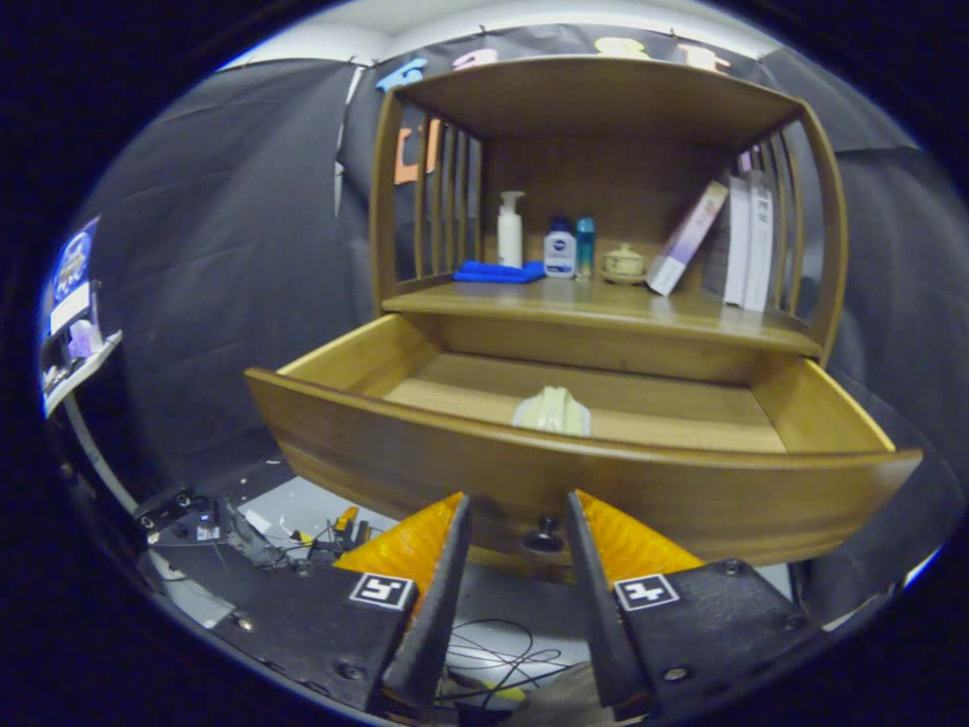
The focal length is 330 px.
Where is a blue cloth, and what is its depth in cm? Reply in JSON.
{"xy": [500, 272], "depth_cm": 53.1}
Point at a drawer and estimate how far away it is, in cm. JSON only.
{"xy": [432, 459], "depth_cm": 16.8}
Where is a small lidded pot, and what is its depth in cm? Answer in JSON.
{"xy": [624, 263], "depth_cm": 52.1}
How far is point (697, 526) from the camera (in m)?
0.139
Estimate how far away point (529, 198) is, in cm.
57.9
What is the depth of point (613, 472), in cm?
13.5
